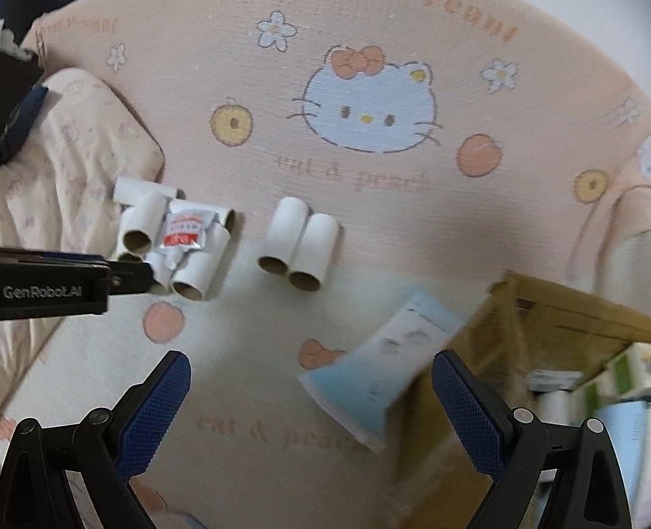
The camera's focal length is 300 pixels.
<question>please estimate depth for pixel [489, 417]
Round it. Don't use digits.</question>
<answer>seven centimetres</answer>
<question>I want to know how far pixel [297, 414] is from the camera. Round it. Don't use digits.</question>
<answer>twenty-seven centimetres</answer>
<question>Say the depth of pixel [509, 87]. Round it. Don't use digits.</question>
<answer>twenty-seven centimetres</answer>
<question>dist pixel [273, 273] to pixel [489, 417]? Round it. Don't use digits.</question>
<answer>thirty-four centimetres</answer>
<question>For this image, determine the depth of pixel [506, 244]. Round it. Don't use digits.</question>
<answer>thirty-eight centimetres</answer>
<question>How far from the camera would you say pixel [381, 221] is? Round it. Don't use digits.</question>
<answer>forty-three centimetres</answer>
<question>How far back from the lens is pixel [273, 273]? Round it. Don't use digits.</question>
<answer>thirty-nine centimetres</answer>
